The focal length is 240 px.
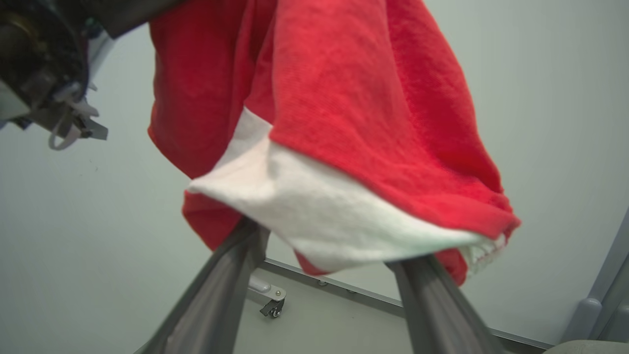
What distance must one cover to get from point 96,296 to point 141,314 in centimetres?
11.4

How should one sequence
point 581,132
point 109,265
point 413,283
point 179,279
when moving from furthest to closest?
point 179,279, point 109,265, point 581,132, point 413,283

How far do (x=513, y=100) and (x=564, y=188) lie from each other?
0.205m

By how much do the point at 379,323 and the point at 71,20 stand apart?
838 mm

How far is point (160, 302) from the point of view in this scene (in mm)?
578

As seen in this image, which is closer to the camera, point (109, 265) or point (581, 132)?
point (581, 132)

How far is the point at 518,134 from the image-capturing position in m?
0.470

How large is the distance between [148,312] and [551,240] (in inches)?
36.05

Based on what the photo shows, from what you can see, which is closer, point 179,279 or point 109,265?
point 109,265

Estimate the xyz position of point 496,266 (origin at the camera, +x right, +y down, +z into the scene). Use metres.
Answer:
(0.425, 0.211, 0.548)

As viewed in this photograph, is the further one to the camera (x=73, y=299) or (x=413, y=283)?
(x=73, y=299)

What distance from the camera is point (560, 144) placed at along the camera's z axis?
0.443 meters

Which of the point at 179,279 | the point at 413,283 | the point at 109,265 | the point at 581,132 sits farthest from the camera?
the point at 179,279

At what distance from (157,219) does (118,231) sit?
3.02 inches

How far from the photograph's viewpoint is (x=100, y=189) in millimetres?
553

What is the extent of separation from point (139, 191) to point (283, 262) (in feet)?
1.643

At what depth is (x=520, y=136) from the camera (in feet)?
1.537

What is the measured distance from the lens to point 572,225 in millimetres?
465

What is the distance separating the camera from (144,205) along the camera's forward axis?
0.534 meters

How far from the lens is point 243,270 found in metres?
0.075

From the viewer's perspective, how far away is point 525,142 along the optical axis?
468 mm

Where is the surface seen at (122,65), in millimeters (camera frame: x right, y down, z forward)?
(-459, -265, 556)

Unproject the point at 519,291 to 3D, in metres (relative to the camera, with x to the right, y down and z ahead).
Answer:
(0.478, 0.270, 0.540)
